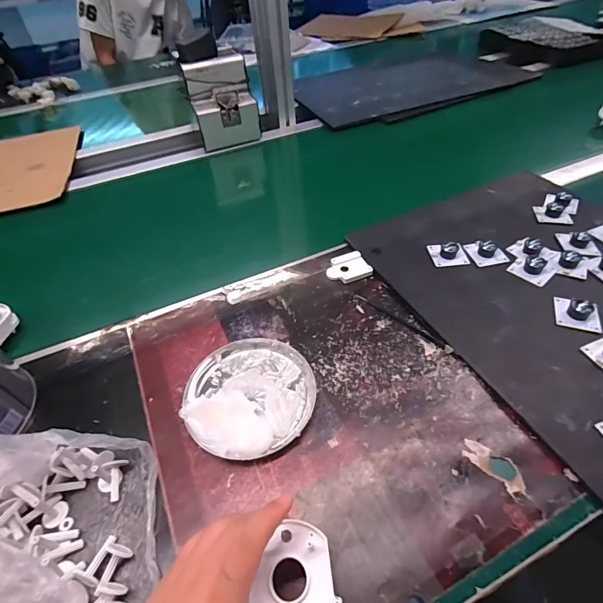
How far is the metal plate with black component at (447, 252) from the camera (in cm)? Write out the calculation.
Edges: (426, 246), (470, 263)
Actual span: about 6.1 cm
Span in pixels = sqrt((470 - 426)^2 + (263 - 246)^2) = 47 px
Focal length: about 380 px
Depth = focal length * actual span / span in pixels = 380 * 6.1 / 47 = 49.3 cm
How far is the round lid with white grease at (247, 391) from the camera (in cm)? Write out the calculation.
Edges: (182, 397), (316, 397)
Actual span: about 13.4 cm
Span in pixels = 316 - 182 = 134 px
Depth = focal length * actual span / span in pixels = 380 * 13.4 / 134 = 38.0 cm
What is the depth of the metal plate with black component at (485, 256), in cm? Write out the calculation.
Edges: (462, 246), (509, 261)
Actual span: about 6.4 cm
Span in pixels = sqrt((509 - 462)^2 + (261 - 246)^2) = 49 px
Depth = focal length * actual span / span in pixels = 380 * 6.4 / 49 = 49.6 cm
